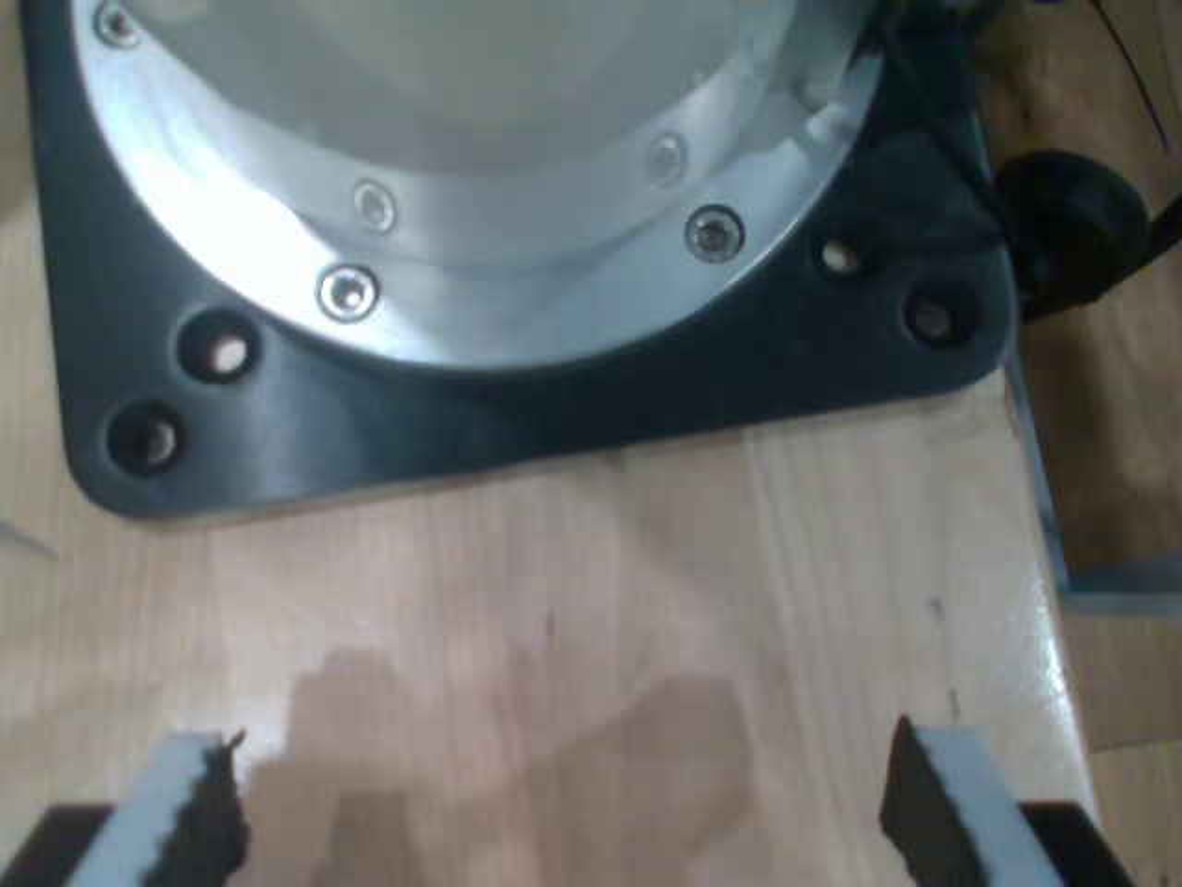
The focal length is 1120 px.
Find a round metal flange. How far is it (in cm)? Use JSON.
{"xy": [547, 263], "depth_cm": 16.3}
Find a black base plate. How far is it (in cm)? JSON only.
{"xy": [318, 420], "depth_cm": 17.2}
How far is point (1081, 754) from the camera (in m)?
0.173
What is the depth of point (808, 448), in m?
0.177
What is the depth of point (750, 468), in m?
0.176
